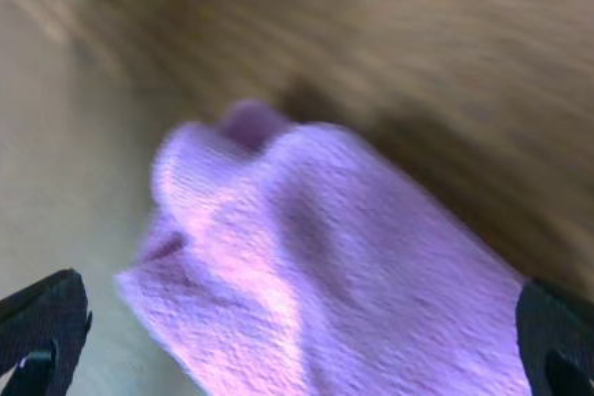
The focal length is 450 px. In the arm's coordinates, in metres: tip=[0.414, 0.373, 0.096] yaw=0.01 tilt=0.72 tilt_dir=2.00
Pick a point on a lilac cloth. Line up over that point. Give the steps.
Lilac cloth: at (312, 285)
Spot straight below the gripper: (344, 292)
Error right in the picture ~ -0.010 m
Error up in the picture ~ 0.002 m
Picture right, in the arm's axes = (cos(yaw), sin(yaw)) = (cos(0.01), sin(0.01)) = (1.000, 0.010)
Picture up, in the arm's axes = (-sin(yaw), cos(yaw)) = (-0.010, 1.000)
Move = error right * picture right + error up * picture up = -0.010 * (1.000, 0.010) + 0.002 * (-0.010, 1.000) = (-0.010, 0.002) m
New position = tip + move = (0.414, 0.373) + (-0.010, 0.002) = (0.404, 0.375) m
Distance to move = sqrt((-0.010)**2 + 0.002**2) = 0.010 m
Lined up already (within 0.02 m)? 0.010 < 0.02, so yes
